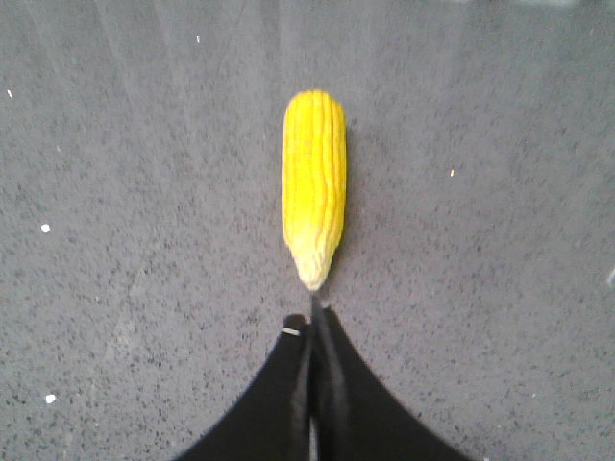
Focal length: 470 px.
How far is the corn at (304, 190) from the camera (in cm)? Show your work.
Real size ≈ 4.4 cm
Edges: (282, 190), (345, 190)
Size in the image = 345 - 282 = 63 px
Depth = focal length × real size / size in the image = 470 × 4.4 / 63 = 32.8 cm
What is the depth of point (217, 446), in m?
0.065
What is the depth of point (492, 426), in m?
0.262
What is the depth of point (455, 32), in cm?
55.5
